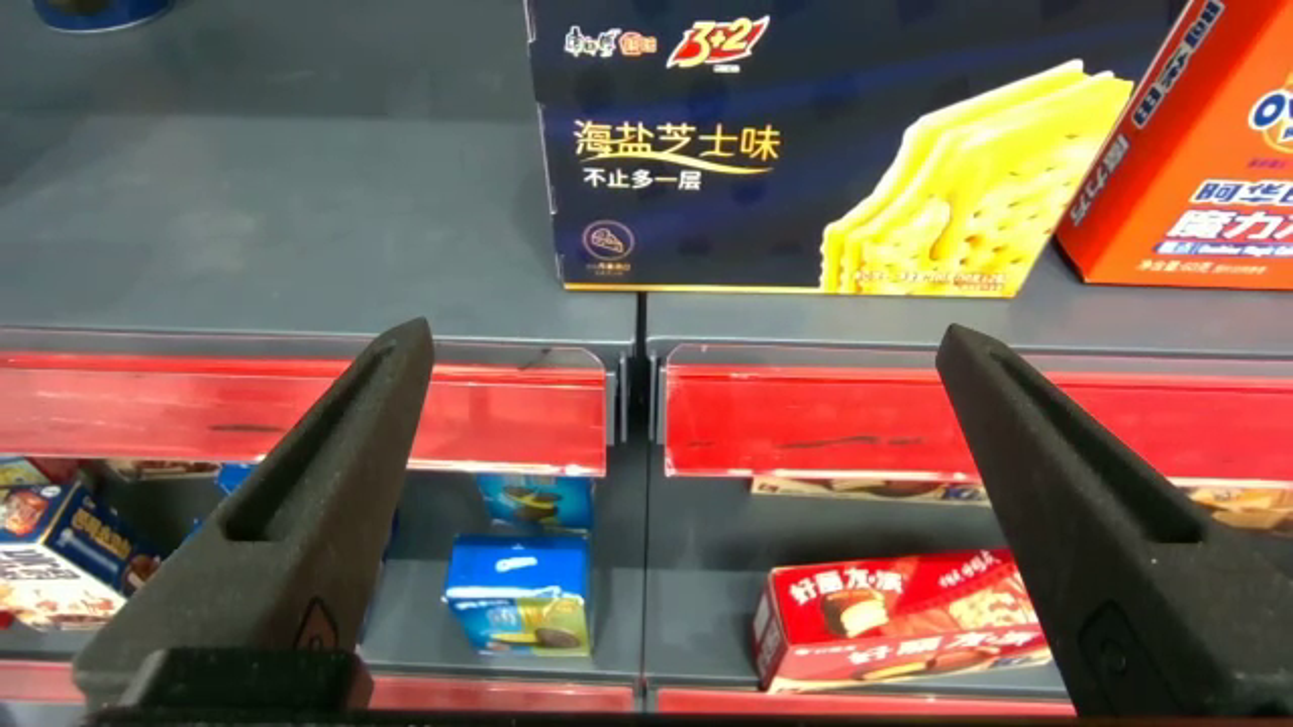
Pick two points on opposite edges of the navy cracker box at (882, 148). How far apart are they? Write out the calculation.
True size ≈ 15.6 cm
Opposite edges: (546, 148), (1100, 148)
Size in the image = 1100 - 546 = 554 px
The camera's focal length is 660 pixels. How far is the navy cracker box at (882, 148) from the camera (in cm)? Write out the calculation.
Distance = focal length × true size / size in the image = 660 × 15.6 / 554 = 18.6 cm
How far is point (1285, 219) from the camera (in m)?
0.204
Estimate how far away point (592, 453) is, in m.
0.227
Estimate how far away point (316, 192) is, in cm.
26.7
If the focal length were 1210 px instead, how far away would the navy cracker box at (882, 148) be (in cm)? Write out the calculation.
Distance = focal length × true size / size in the image = 1210 × 15.6 / 554 = 34.1 cm
